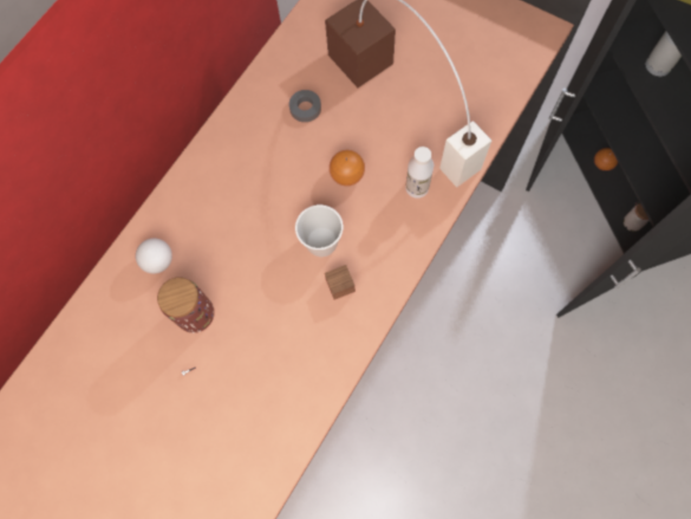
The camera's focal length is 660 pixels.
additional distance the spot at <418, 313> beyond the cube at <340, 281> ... 0.91 meters.
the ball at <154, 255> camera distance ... 1.22 meters.
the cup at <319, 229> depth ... 1.29 meters.
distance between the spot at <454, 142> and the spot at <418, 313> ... 0.99 meters.
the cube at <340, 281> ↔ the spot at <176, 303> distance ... 0.29 meters.
